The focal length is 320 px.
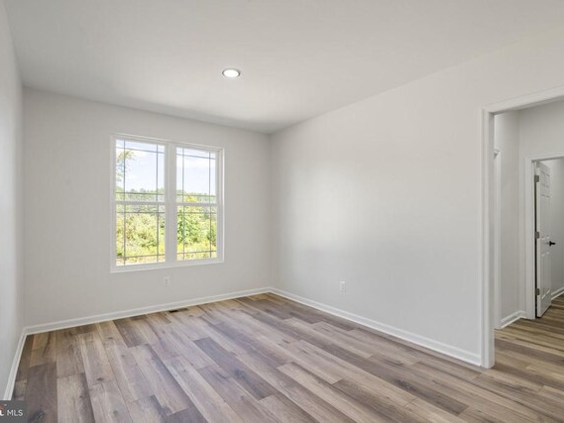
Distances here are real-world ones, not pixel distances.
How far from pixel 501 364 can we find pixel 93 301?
4.23 m

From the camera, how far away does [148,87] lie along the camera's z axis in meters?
3.35

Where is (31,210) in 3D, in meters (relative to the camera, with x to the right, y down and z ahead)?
(-2.69, -0.01, 3.34)

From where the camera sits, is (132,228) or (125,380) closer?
(125,380)

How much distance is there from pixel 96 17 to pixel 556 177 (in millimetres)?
6478

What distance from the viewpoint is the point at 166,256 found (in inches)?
170

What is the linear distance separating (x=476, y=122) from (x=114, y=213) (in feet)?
13.2

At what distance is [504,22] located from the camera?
226cm

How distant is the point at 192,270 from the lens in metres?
4.52

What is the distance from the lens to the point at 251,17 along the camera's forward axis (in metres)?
2.19

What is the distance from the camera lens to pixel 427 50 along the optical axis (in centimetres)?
263

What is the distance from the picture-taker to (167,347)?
3.06 metres

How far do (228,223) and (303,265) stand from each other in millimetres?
1320

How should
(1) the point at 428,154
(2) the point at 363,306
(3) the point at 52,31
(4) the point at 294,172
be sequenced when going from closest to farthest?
(3) the point at 52,31
(1) the point at 428,154
(2) the point at 363,306
(4) the point at 294,172

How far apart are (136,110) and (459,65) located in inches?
144

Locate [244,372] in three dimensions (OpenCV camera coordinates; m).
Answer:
(-0.31, 1.32, 2.58)

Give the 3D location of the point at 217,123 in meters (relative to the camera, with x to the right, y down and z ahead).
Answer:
(-0.96, -1.30, 4.67)

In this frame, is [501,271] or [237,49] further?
[501,271]

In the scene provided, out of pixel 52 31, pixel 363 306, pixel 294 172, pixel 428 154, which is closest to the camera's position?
pixel 52 31

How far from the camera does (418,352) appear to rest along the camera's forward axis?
9.78ft

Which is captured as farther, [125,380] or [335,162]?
[335,162]

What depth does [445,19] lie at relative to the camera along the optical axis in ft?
7.29

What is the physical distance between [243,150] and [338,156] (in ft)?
5.47
